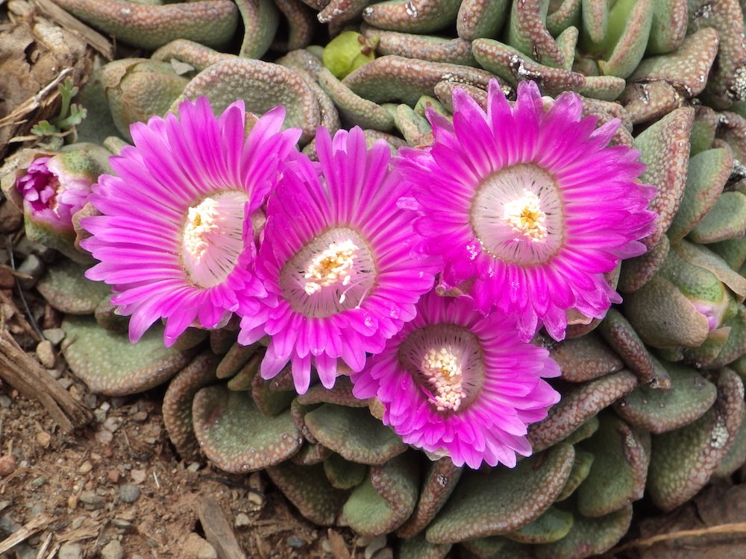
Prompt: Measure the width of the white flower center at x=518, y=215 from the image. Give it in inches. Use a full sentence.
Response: Measured across, the white flower center at x=518, y=215 comes to 0.4 inches.

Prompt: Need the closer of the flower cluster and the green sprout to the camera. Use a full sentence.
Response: Comparing the flower cluster and the green sprout, the smaller distance from the camera belongs to the flower cluster.

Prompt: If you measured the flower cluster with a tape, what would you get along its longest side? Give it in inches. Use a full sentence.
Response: A ruler laid along the flower cluster would read about 2.7 inches.

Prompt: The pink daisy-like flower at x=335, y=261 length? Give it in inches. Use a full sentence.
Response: Taking its longest dimension, the pink daisy-like flower at x=335, y=261 measures about 1.1 inches.

